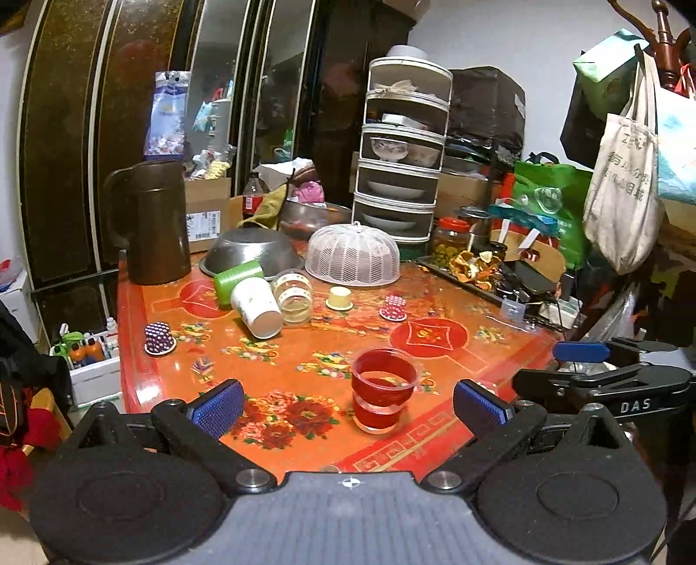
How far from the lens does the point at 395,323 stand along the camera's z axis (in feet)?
1.855

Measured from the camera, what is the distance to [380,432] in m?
0.336

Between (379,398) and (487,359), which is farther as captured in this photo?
(487,359)

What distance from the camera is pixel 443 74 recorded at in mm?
644

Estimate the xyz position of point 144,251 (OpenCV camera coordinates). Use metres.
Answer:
(-0.417, -0.115, 0.565)

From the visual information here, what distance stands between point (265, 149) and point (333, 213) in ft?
2.005

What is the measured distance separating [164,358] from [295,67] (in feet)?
4.436

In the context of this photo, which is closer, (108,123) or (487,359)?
(487,359)

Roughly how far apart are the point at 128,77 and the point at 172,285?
89.6 cm

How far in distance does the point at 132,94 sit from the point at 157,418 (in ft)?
4.173

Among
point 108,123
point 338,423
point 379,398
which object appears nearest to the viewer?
point 379,398

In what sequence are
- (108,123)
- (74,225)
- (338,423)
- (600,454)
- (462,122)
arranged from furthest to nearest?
(462,122)
(74,225)
(108,123)
(338,423)
(600,454)

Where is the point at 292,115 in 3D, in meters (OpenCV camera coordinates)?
(-0.246, -0.862, 1.255)

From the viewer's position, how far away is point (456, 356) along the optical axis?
0.490m

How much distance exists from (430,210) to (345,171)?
91.3cm

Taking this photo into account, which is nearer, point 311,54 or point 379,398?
point 379,398

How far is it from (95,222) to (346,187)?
1.253 m

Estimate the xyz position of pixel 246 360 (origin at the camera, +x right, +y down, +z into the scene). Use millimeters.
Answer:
(-137, 72, 426)

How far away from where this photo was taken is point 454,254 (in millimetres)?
789

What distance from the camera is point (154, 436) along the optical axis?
0.083 metres

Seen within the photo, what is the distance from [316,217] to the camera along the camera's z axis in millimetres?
935

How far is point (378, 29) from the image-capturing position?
1242 mm

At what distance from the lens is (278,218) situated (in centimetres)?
87.5
